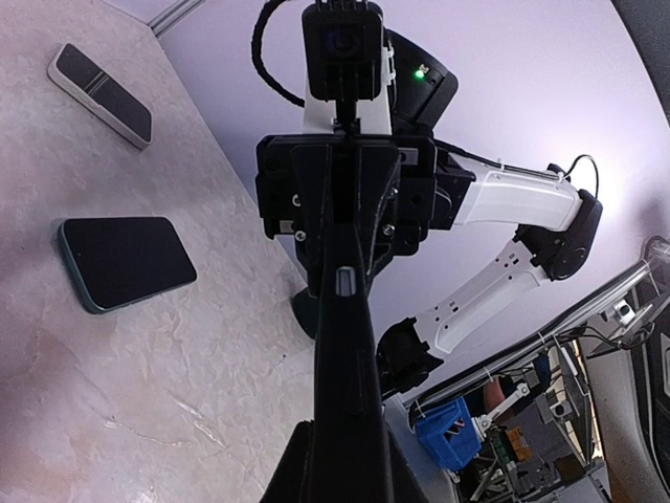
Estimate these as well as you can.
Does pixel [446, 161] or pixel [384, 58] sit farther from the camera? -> Pixel [446, 161].
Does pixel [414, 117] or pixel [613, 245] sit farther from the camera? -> Pixel [613, 245].
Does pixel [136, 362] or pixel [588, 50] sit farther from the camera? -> Pixel [588, 50].
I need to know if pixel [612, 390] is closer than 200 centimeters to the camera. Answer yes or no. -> No.
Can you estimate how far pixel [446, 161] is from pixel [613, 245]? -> 64.8 centimeters.
